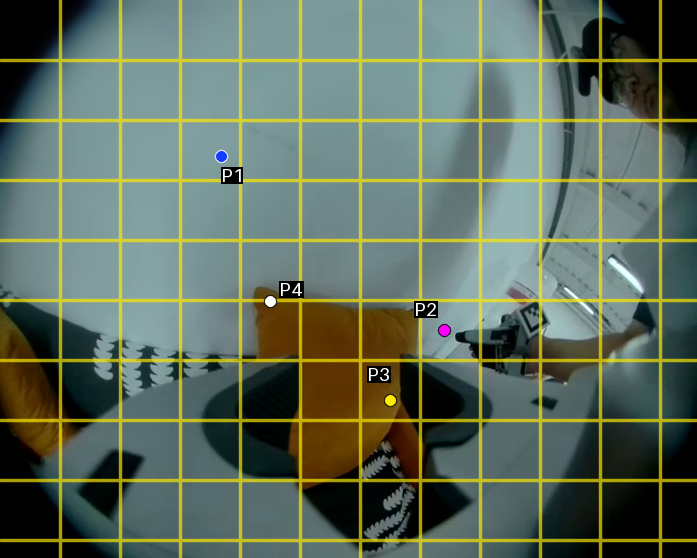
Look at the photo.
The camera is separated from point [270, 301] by 21 cm.
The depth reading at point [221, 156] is 12 cm.
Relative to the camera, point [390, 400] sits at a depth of 31 cm.
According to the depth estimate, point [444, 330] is 84 cm from the camera.
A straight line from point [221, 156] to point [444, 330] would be 107 cm long.
